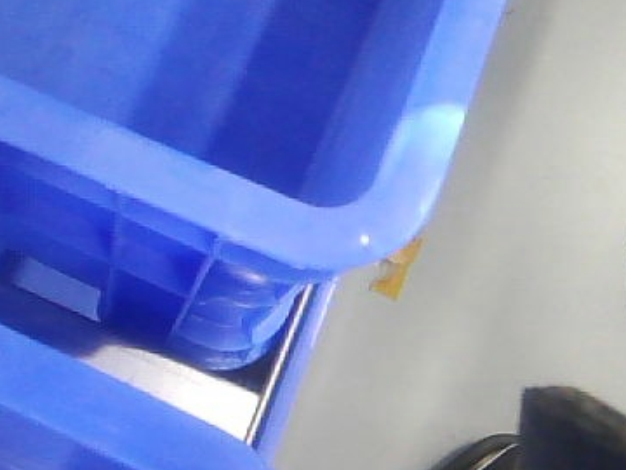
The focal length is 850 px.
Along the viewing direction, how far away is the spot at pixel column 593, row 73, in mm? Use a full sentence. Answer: Looking through the camera, the spot at pixel column 593, row 73 is about 1255 millimeters away.
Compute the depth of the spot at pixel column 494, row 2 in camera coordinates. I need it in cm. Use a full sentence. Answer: The camera is separated from the spot at pixel column 494, row 2 by 23.1 centimeters.
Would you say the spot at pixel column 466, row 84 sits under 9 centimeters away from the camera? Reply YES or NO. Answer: NO
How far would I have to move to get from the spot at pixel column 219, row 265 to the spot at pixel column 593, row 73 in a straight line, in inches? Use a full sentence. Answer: Going straight from the spot at pixel column 219, row 265 to the spot at pixel column 593, row 73 covers 44.0 inches.
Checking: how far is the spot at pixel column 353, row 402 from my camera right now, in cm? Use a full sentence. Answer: In this image, the depth of the spot at pixel column 353, row 402 is roughly 105.5 centimeters.
